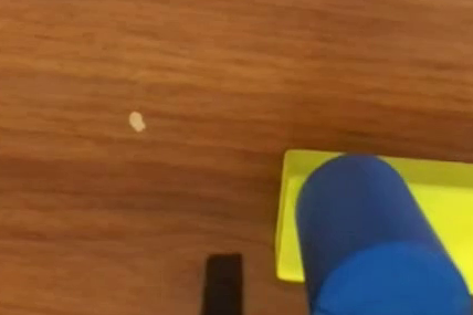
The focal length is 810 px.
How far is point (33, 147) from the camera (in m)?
0.234
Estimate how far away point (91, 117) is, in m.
0.231
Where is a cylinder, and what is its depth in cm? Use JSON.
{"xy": [387, 291], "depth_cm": 15.4}
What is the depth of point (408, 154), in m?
0.234
